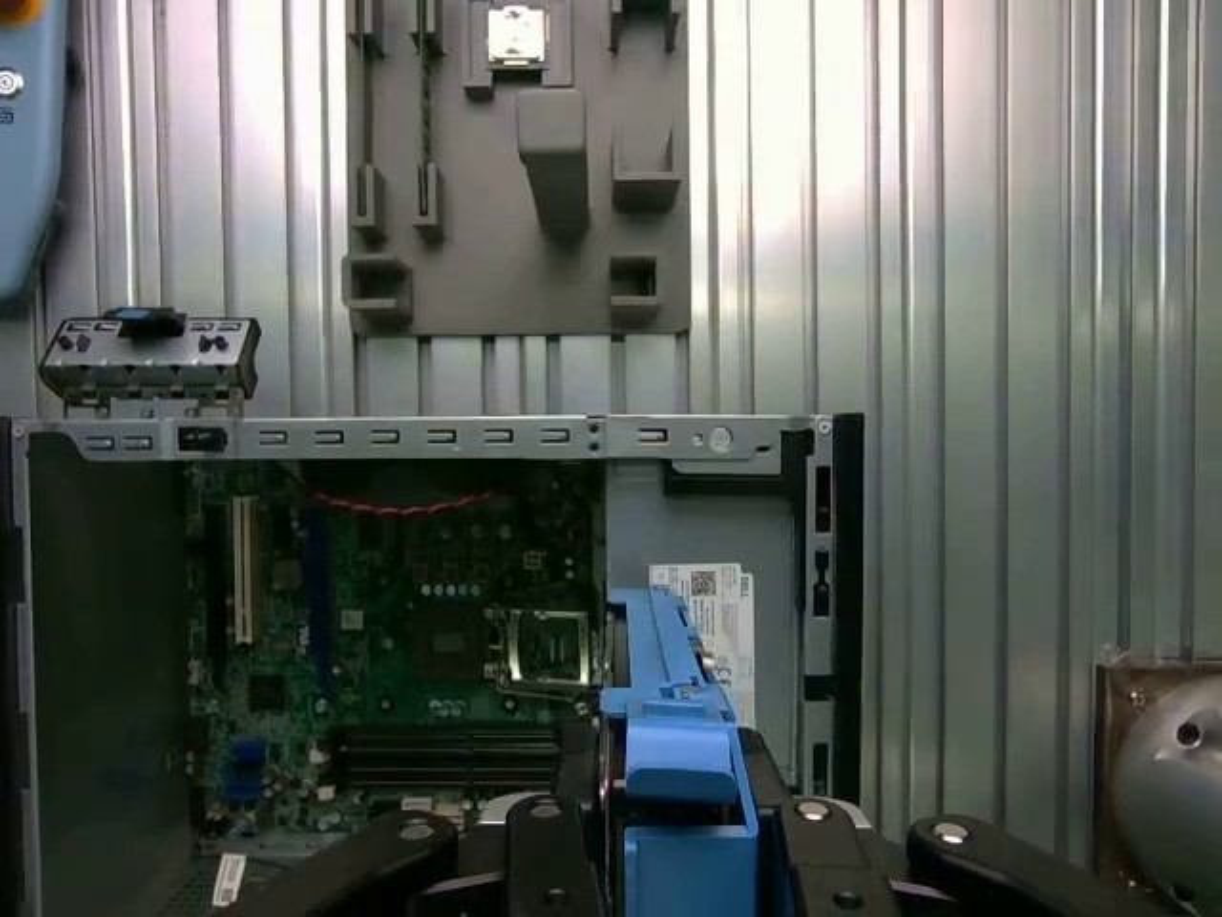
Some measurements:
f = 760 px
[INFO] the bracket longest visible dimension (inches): 3.6
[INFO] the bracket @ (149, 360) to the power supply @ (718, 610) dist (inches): 10.6
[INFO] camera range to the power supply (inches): 12.2
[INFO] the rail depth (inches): 5.6
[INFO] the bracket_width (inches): 1.6
